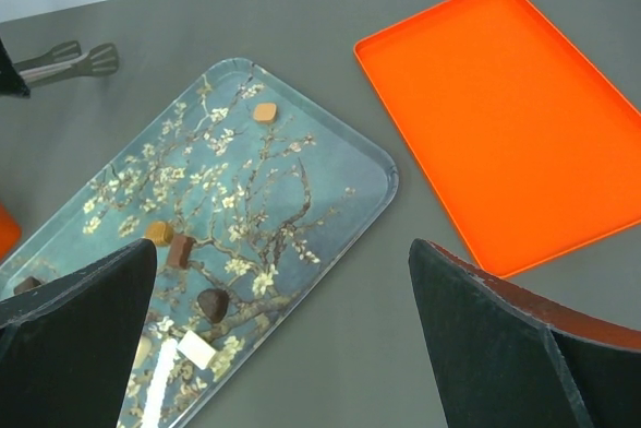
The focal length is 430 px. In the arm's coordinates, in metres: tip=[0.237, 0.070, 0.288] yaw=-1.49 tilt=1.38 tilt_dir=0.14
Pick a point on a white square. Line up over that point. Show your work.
White square: pixel (196, 349)
Spot straight below the gripper: (367, 352)
Gap right in the picture ≈ -0.161 m
Gap up in the picture ≈ 0.006 m
Picture right, in the arm's axes = (cos(yaw), sin(yaw)) = (cos(-1.49), sin(-1.49)) = (0.081, -0.997)
Picture up, in the arm's axes = (-sin(yaw), cos(yaw)) = (0.997, 0.081)
Move = gap right · picture right + gap up · picture up = -0.161 · (0.081, -0.997) + 0.006 · (0.997, 0.081) = (-0.007, 0.161) m
New position = tip + move = (0.237, 0.070) + (-0.007, 0.161) = (0.230, 0.231) m
Length of the move = √((-0.007)² + 0.161²) = 0.161 m
Lined up before the move (within 0.02 m)? 0.161 ≥ 0.02, so no
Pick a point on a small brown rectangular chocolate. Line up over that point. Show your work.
Small brown rectangular chocolate: pixel (181, 245)
Spot straight below the gripper: (367, 352)
Gap right in the picture ≈ -0.190 m
Gap up in the picture ≈ 0.115 m
Picture right, in the arm's axes = (cos(yaw), sin(yaw)) = (cos(-1.49), sin(-1.49)) = (0.081, -0.997)
Picture up, in the arm's axes = (-sin(yaw), cos(yaw)) = (0.997, 0.081)
Move = gap right · picture right + gap up · picture up = -0.190 · (0.081, -0.997) + 0.115 · (0.997, 0.081) = (0.099, 0.199) m
New position = tip + move = (0.237, 0.070) + (0.099, 0.199) = (0.336, 0.269) m
Length of the move = √(0.099² + 0.199²) = 0.222 m
Lined up before the move (within 0.02 m)? 0.222 ≥ 0.02, so no
